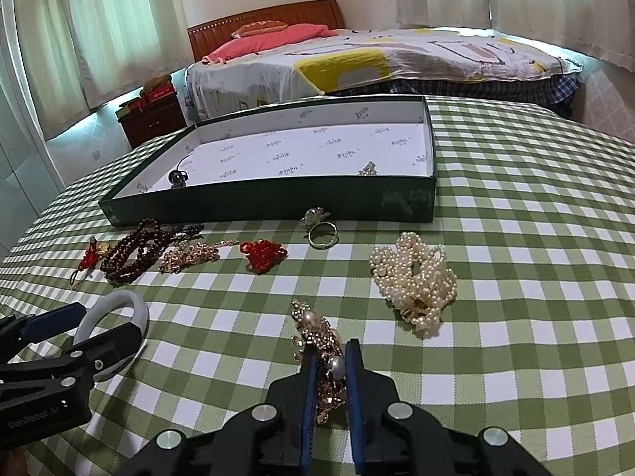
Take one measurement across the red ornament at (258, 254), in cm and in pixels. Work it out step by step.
Real span ≈ 2.0 cm
Endpoints: (249, 260), (276, 243)
Span in the image = √((276 - 249)² + (260 - 243)²) = 32 px
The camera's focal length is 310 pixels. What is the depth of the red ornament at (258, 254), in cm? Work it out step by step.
Depth = focal length · real span / span in the image = 310 · 2.0 / 32 = 19.4 cm
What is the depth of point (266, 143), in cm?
34.9
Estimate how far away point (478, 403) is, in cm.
11.2
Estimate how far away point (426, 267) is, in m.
0.155
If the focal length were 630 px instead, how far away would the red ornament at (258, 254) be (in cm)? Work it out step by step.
Depth = focal length · real span / span in the image = 630 · 2.0 / 32 = 39.4 cm
